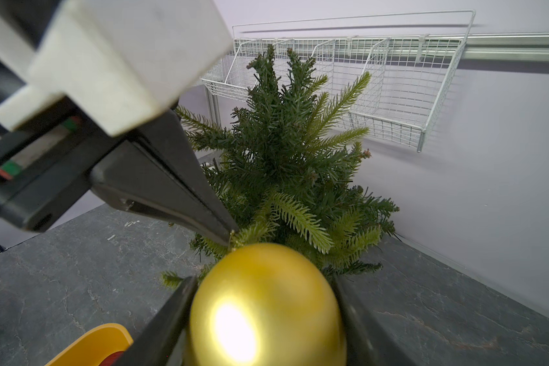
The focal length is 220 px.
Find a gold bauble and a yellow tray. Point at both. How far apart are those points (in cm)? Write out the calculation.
Gold bauble: pixel (266, 319), depth: about 6.7 cm
Yellow tray: pixel (105, 339), depth: about 34.1 cm
Gap across the image: about 32.0 cm
Depth gap = 34.1 - 6.7 = 27.4 cm
Straight-line distance = sqrt(gap across the image^2 + depth gap^2) = sqrt(32.0^2 + 27.4^2) = 42.1 cm
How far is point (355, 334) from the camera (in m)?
0.071
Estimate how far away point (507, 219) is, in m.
0.386
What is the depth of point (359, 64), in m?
0.459
